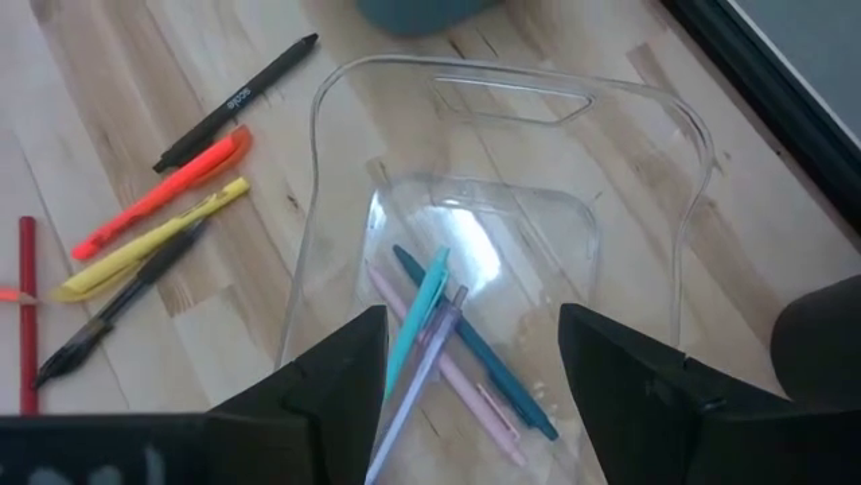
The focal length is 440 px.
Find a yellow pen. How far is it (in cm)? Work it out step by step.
Location: (117, 264)
Opposite edges: (59, 300), (248, 188)
Apparent span = √((248 − 59)² + (300 − 188)²) = 220 px
Real span ≈ 13.8 cm
Depth = focal length × real span / apparent span = 440 × 13.8 / 220 = 27.6 cm
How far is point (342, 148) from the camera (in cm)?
29.7
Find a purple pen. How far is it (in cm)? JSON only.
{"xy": [447, 317], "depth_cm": 25.5}
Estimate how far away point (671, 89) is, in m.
0.30
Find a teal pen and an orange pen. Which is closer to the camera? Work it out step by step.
Teal pen: at (432, 288), depth ≈ 25.1 cm
Orange pen: at (222, 155), depth ≈ 29.0 cm
Comparison: 25.1 < 29.0
Answer: teal pen
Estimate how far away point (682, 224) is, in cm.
27.9
